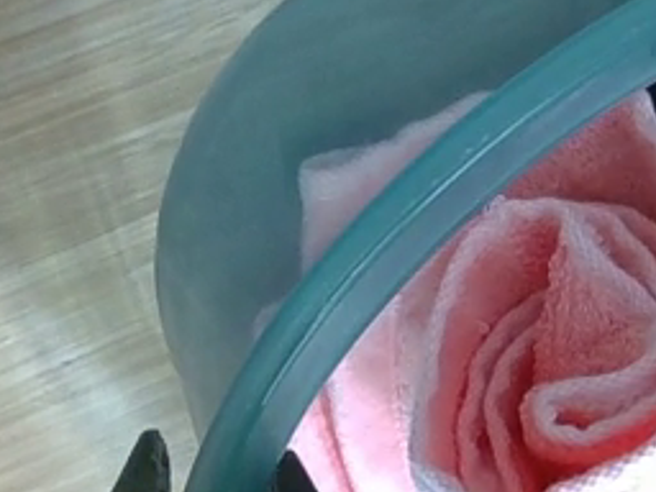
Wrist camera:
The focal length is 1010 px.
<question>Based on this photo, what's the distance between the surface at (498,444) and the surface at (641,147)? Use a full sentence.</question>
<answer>The straight-line distance between the surface at (498,444) and the surface at (641,147) is 5.6 centimeters.</answer>
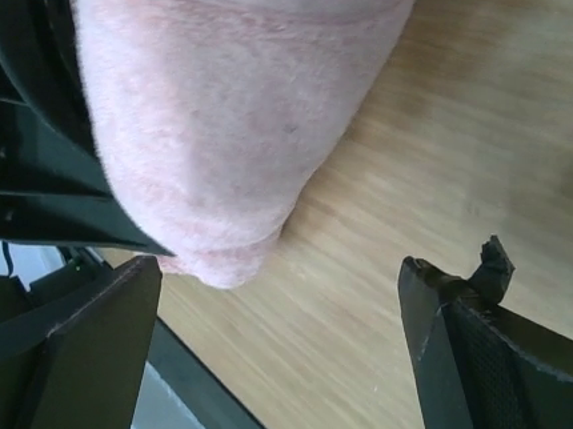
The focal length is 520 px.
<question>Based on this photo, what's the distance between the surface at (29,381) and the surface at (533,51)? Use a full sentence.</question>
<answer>The straight-line distance between the surface at (29,381) and the surface at (533,51) is 12.4 centimeters.</answer>
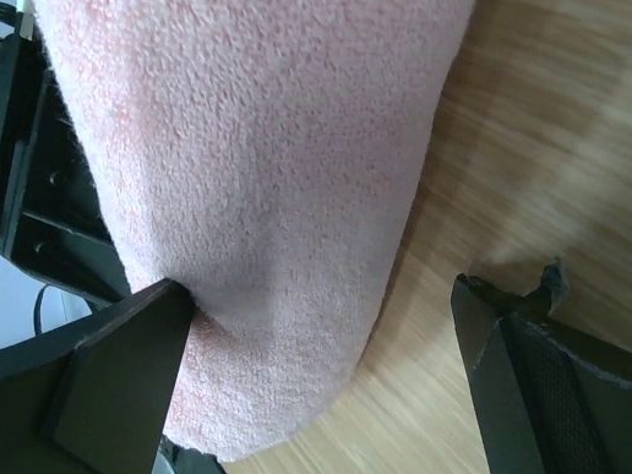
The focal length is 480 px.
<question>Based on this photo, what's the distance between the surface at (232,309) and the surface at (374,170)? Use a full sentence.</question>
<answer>The straight-line distance between the surface at (232,309) and the surface at (374,170) is 6.1 centimeters.</answer>
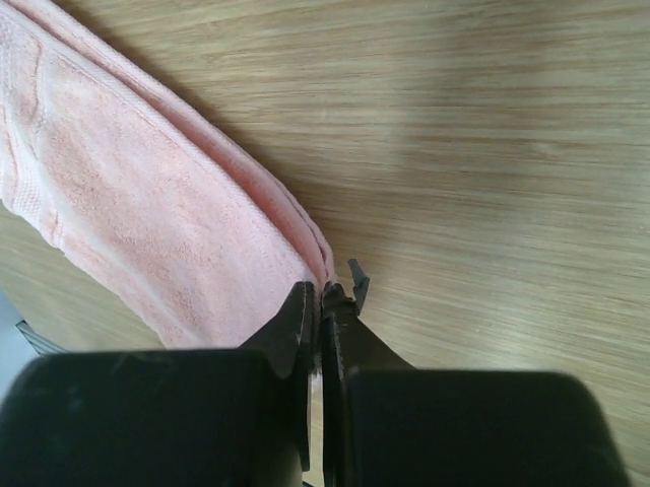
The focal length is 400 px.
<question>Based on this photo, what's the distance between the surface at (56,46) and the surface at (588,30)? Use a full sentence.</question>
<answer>The straight-line distance between the surface at (56,46) and the surface at (588,30) is 22.3 centimeters.</answer>
